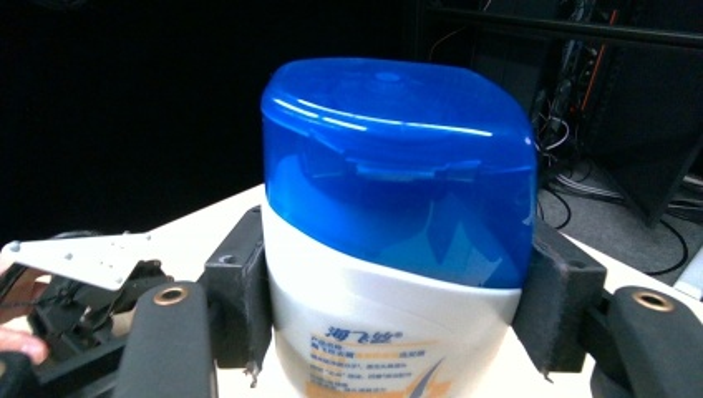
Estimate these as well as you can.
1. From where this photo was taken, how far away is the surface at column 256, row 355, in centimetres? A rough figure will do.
around 8 centimetres
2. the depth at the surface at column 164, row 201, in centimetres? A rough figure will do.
around 93 centimetres
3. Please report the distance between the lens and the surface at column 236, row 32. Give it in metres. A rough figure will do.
around 0.87 metres
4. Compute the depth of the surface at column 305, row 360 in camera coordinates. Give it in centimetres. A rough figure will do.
around 8 centimetres
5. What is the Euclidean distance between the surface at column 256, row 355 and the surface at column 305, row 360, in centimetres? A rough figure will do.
around 1 centimetre
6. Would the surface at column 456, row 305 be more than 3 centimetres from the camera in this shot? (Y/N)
Y
